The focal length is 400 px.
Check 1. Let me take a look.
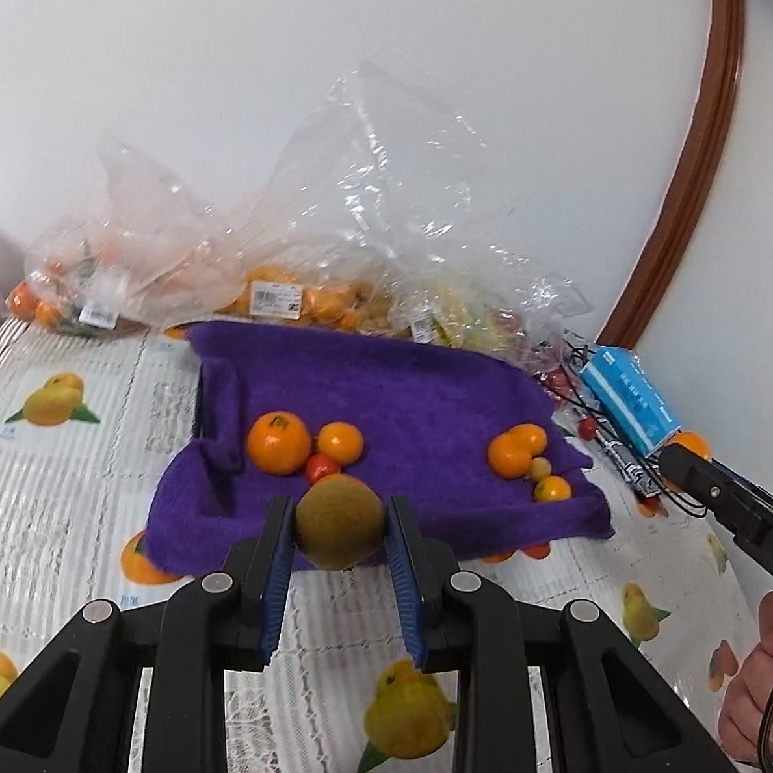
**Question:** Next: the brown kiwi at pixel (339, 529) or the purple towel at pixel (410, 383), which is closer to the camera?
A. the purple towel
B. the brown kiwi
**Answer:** B. the brown kiwi

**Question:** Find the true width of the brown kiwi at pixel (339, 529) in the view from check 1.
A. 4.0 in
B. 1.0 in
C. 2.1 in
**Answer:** B. 1.0 in

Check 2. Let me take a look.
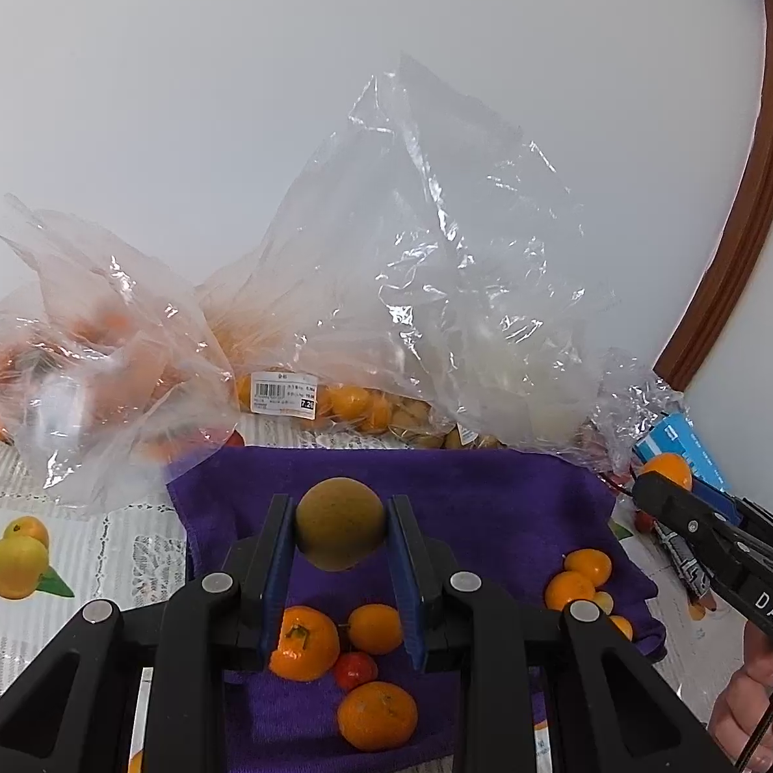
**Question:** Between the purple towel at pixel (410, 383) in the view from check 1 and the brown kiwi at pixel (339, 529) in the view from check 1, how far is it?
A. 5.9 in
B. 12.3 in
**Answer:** B. 12.3 in

